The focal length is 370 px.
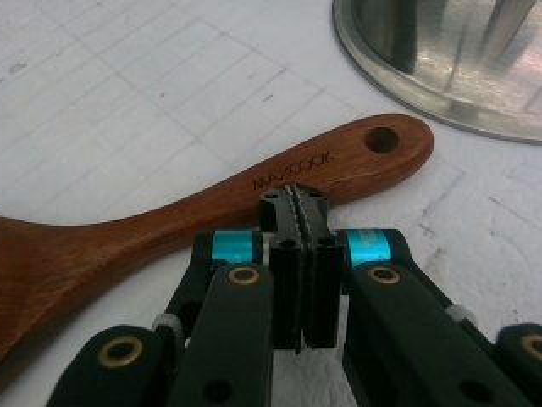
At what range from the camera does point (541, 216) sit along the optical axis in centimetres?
11.0

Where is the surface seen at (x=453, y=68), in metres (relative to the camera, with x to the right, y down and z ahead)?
(0.067, -0.050, 0.139)

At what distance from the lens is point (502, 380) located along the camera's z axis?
0.146 ft

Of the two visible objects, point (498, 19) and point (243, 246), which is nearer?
point (243, 246)

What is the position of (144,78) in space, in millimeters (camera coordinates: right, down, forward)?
(-55, -54, 157)

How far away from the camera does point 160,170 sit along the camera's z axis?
0.428ft

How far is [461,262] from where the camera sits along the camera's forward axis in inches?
4.13

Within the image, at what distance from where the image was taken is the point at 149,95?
151mm

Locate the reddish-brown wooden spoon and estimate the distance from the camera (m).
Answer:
[146, 229], 0.108 m

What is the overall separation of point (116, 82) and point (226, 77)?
5.0 centimetres

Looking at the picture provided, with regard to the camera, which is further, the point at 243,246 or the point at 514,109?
the point at 514,109

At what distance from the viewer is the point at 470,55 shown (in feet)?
0.46

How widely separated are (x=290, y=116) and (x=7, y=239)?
0.10 metres

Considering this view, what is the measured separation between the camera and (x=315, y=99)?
0.463 ft

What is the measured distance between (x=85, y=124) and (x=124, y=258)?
0.07m

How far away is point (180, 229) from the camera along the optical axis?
107mm

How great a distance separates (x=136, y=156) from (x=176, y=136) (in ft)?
0.06

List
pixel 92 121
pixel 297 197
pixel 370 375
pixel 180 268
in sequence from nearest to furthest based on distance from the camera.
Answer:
pixel 370 375 < pixel 297 197 < pixel 180 268 < pixel 92 121
